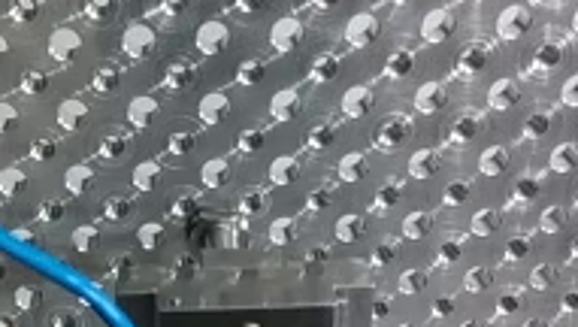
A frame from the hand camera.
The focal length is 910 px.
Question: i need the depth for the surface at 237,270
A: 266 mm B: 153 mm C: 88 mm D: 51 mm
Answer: B: 153 mm

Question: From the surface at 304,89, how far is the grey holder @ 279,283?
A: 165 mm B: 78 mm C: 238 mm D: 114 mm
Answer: D: 114 mm

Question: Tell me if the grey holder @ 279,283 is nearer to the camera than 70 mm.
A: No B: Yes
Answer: A: No

